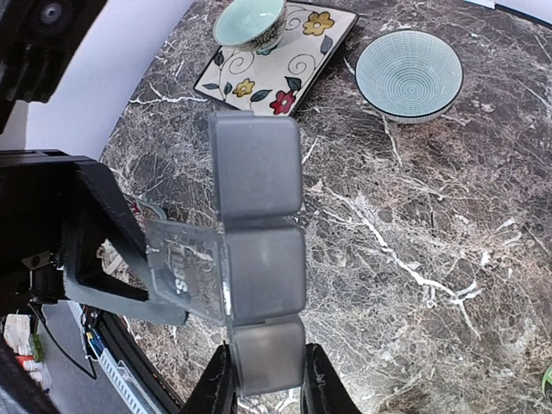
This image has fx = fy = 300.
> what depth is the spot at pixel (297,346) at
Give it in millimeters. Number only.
78
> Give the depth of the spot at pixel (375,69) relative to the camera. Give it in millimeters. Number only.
283
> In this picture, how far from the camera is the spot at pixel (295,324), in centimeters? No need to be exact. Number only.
8
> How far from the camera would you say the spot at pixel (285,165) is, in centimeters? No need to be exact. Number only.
7
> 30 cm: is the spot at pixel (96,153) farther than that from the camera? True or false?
true
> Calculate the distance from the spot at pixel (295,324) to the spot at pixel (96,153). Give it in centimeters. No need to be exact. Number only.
70
